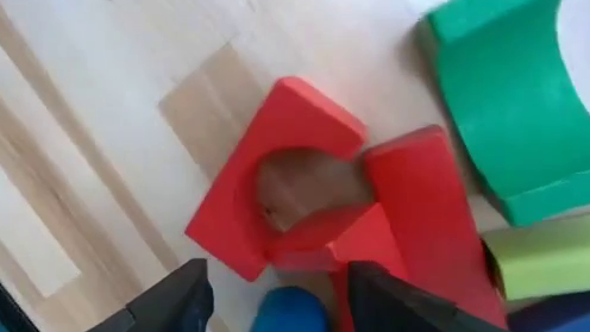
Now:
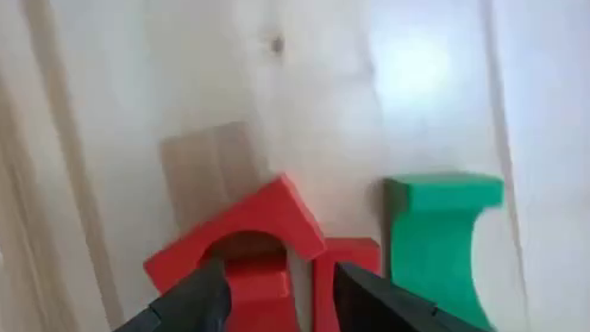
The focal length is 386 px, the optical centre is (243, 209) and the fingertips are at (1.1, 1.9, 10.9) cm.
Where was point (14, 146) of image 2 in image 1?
[42, 163]
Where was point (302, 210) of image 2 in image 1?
[323, 105]
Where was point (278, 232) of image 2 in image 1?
[301, 142]
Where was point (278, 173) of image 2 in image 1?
[280, 78]
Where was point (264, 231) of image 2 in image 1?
[285, 146]
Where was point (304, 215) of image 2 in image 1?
[327, 110]
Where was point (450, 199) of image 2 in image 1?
[494, 1]
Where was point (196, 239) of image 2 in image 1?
[219, 183]
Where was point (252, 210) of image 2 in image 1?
[259, 128]
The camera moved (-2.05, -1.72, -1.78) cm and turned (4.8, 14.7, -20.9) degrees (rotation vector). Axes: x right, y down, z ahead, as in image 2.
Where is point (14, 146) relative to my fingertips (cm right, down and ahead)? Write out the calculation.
Match in image 1: (42, 163)
Lens distortion: small
Without the rotation = (42, 163) rotated by (-4.8, -14.7, 20.9) degrees = (-68, 90)
Parallax in x = -68 - 14 = -82 px
Pixels from centre = -68 - 243 = -311 px
Depth = (focal length * move right - pixels from centre * move ahead) / parallax = (386 * (-2.05) - (-311) * (-1.78)) / (-82) = (-791.3 - 553.58) / (-82) = -1344.88 / (-82) = 16.4 cm
Right of the camera = (x - centre x) * depth / focal length = (14 - 243) * 16.4 / 386 = -9.7 cm
Down from the camera = (y - centre y) * depth / focal length = (146 - 209) * 16.4 / 386 = -2.7 cm
Offset = (right, down, depth) - fingertips = (-9.7, -2.7, 16.4) - (1.1, 1.9, 10.9) = (-10.8, -4.6, 5.5) cm
Between the fingers? no
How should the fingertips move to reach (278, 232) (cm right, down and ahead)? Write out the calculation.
Match in image 1: (301, 142)
Lens distortion: small
Without the rotation = (301, 142) rotated by (-4.8, -14.7, 20.9) degrees = (217, 182)
Parallax in x = 217 - 278 = -61 px
Pixels from centre = 217 - 243 = -26 px
Depth = (focal length * move right - pixels from centre * move ahead) / parallax = (386 * (-2.05) - (-26) * (-1.78)) / (-61) = (-791.3 - 46.28) / (-61) = -837.58 / (-61) = 13.7 cm
Right of the camera = (x - centre x) * depth / focal length = (278 - 243) * 13.7 / 386 = 1.2 cm
Down from the camera = (y - centre y) * depth / focal length = (232 - 209) * 13.7 / 386 = 0.8 cm
Offset = (right, down, depth) - fingertips = (1.2, 0.8, 13.7) - (1.1, 1.9, 10.9) = (0.1, -1.1, 2.8) cm
Between the fingers? no
